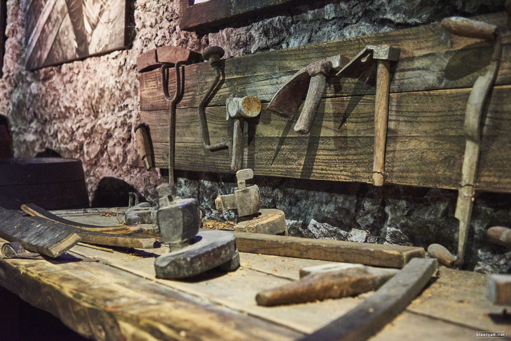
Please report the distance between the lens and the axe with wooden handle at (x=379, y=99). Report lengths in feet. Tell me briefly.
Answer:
I'd say 4.2 ft.
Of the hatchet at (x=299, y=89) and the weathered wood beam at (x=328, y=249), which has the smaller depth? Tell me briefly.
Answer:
The weathered wood beam is in front.
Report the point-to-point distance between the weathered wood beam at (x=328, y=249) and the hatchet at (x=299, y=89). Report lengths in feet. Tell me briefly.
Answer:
Around 1.5 ft, point to point.
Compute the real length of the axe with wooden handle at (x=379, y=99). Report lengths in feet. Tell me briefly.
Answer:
I'd say 1.1 ft.
